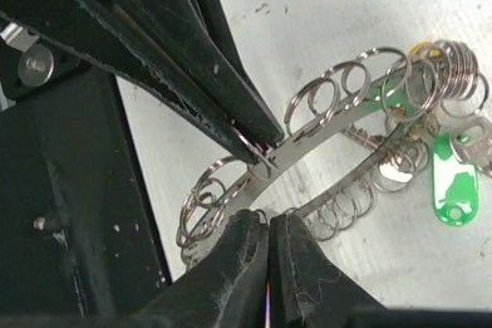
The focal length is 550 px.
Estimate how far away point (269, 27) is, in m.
0.33
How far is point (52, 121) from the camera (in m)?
0.37
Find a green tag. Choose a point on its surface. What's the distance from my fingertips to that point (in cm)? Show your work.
Where the fingertips would meet: at (267, 223), depth ~ 14.9 cm
Green tag: at (453, 175), depth ~ 28.5 cm
Ahead = object depth - fingertip depth = 28.5 - 14.9 = 13.6 cm
Right of the fingertips ~ 9.5 cm
Down from the fingertips ~ -0.8 cm
Total distance = sqrt(ahead**2 + right**2 + down**2) = sqrt(13.6**2 + 9.5**2 + (-0.8)**2) = 16.6 cm
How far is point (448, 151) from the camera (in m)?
0.29
